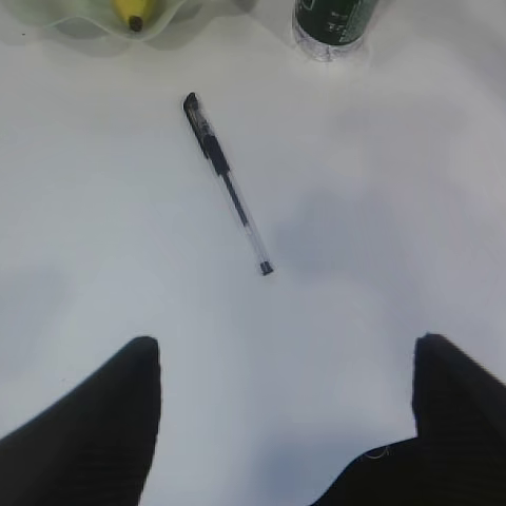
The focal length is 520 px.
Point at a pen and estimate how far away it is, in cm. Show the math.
Location: (201, 129)
Edges: (186, 97), (270, 273)
Apparent size = sqrt((270 - 186)^2 + (273 - 97)^2) = 195 px
Physical size: about 14.9 cm
Distance from the camera = focal length * physical size / apparent size = 520 * 14.9 / 195 = 39.7 cm
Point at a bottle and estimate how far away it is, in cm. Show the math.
Location: (328, 26)
Edges: (293, 30), (365, 30)
Apparent size = 365 - 293 = 72 px
Physical size: about 5.7 cm
Distance from the camera = focal length * physical size / apparent size = 520 * 5.7 / 72 = 41.2 cm
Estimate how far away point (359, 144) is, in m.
0.41
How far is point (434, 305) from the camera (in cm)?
38.9
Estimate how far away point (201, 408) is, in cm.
34.7
